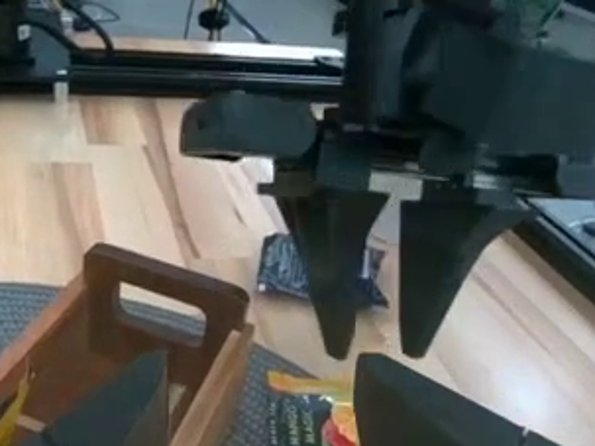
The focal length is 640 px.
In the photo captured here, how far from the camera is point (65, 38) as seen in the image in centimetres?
56.8

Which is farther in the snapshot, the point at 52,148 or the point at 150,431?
the point at 52,148

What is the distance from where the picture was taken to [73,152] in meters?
0.461

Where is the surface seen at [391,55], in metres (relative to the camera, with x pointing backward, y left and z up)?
(-0.253, -0.034, 0.063)

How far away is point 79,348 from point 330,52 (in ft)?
1.967

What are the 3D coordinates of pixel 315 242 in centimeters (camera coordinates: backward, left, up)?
(-26.5, -0.6, -0.8)

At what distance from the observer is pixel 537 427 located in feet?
1.032

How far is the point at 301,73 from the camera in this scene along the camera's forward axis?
2.219ft

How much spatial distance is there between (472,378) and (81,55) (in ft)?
1.454

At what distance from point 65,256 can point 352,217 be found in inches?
7.18

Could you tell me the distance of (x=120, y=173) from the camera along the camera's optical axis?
0.446 m

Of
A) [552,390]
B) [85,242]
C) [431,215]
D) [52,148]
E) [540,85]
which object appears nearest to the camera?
[540,85]

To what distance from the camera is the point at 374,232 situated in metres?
0.445

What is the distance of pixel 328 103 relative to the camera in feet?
2.143

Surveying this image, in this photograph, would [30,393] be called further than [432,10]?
No

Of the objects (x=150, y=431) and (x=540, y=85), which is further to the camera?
(x=540, y=85)

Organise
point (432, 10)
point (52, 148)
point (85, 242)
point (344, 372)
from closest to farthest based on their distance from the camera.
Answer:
point (432, 10) < point (344, 372) < point (85, 242) < point (52, 148)

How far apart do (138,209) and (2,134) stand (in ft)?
0.466

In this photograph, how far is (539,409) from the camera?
0.326 metres

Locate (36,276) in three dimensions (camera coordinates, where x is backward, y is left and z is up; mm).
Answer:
(-330, 142, -28)

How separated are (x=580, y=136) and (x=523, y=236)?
26.7cm

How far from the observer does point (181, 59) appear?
63.0 centimetres

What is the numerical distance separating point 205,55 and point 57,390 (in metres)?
0.467
